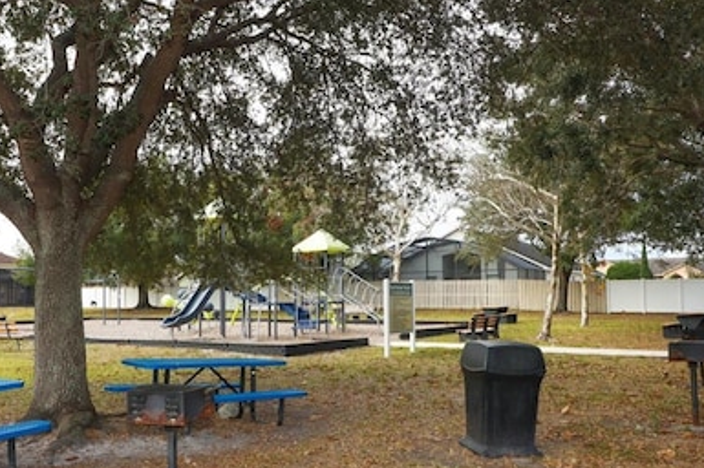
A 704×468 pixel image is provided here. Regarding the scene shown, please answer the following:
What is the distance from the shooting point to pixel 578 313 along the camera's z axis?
3618cm

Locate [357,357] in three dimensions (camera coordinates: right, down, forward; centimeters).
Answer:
(10, 244, 1446)

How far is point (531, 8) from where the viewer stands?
8.24m

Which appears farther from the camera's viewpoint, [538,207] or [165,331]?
[538,207]

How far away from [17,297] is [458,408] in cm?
6502

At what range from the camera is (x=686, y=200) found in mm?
22803

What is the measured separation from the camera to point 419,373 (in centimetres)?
1194

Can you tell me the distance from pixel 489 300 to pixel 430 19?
31.8 meters

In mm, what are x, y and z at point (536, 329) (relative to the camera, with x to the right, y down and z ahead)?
(5735, 3032, 23553)

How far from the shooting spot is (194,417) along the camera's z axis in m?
4.52

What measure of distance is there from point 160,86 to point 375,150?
3.82 meters

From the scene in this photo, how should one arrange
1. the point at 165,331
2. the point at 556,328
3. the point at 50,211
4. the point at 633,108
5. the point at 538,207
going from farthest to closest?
1. the point at 538,207
2. the point at 556,328
3. the point at 165,331
4. the point at 633,108
5. the point at 50,211

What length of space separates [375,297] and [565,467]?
63.1ft

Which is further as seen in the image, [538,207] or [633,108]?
[538,207]

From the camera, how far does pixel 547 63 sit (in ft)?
30.5

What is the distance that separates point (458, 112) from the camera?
1001 cm

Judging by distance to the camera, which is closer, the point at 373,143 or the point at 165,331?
the point at 373,143

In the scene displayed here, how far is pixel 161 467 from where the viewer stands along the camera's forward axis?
586cm

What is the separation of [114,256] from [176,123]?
2.07 m

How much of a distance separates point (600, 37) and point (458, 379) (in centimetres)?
533

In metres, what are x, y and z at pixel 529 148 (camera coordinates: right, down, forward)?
(3.61, -1.72, 15.71)

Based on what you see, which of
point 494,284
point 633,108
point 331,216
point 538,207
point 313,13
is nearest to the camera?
point 313,13

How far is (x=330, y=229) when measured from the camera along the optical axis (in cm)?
1120
